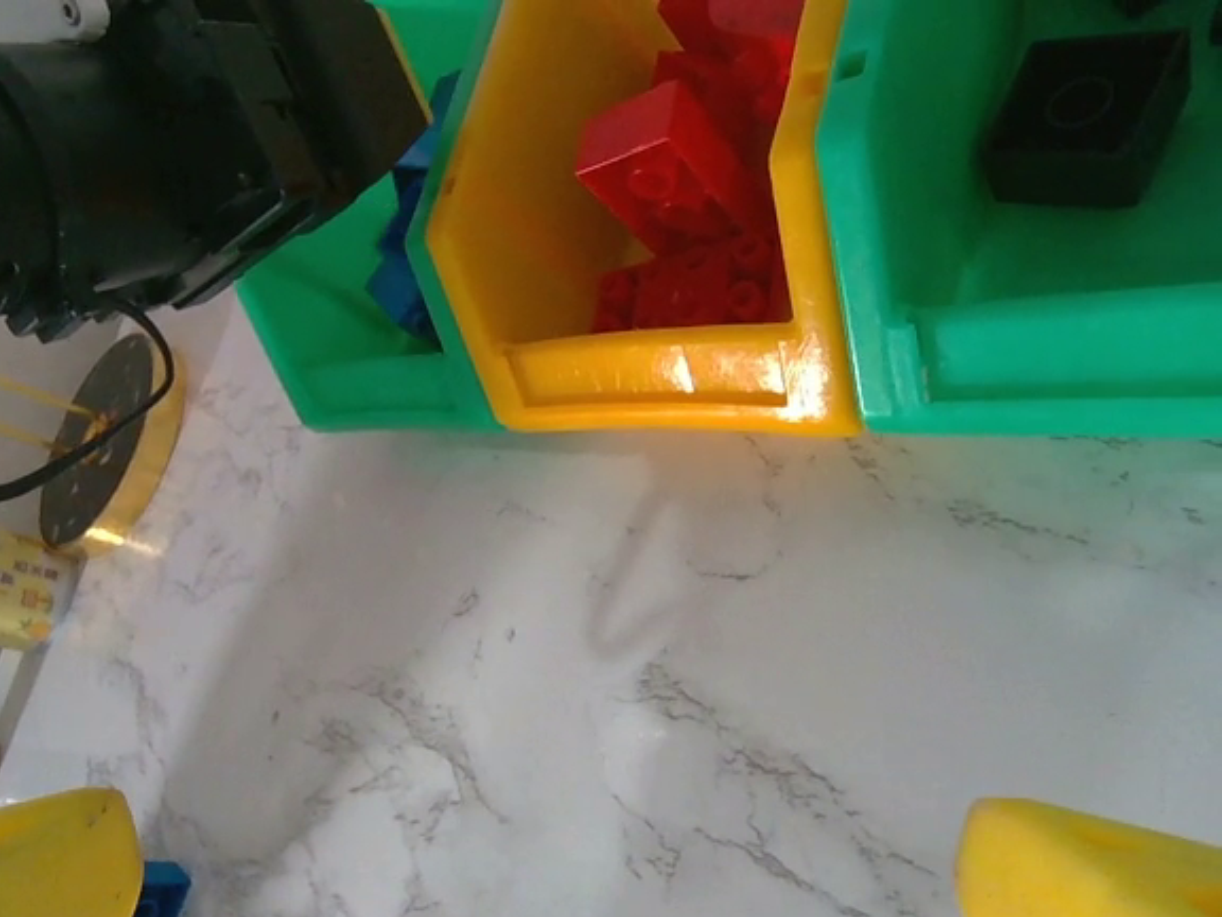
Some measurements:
Question: Which side edge of the image is the blue lego at (x=164, y=879) close to, left or right?
Answer: left

Question: If you cut the photo in half but wanted to keep the blue lego at (x=164, y=879), which half would you throw away, left or right?
Answer: right

Question: Is it false that the red lego at (x=658, y=160) is closer to the camera than the blue lego at (x=164, y=879)?
Answer: no

